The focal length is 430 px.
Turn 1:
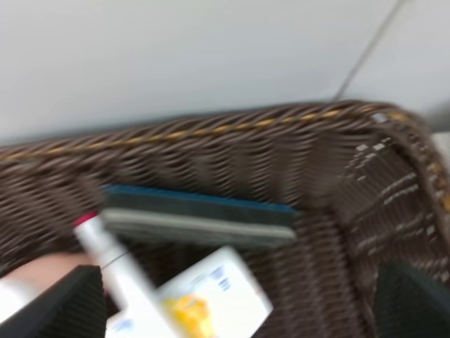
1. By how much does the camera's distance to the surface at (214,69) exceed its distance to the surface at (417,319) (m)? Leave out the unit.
0.178
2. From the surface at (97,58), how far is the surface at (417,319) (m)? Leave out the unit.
0.223
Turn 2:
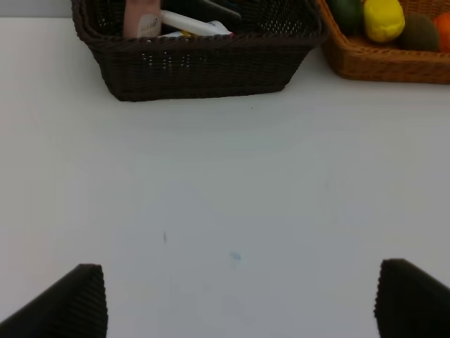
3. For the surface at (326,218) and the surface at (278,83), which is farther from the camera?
surface at (278,83)
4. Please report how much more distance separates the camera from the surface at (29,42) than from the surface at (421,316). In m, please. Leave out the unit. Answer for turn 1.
0.142
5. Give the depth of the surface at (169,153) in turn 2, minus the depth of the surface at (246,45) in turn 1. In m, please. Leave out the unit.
0.231
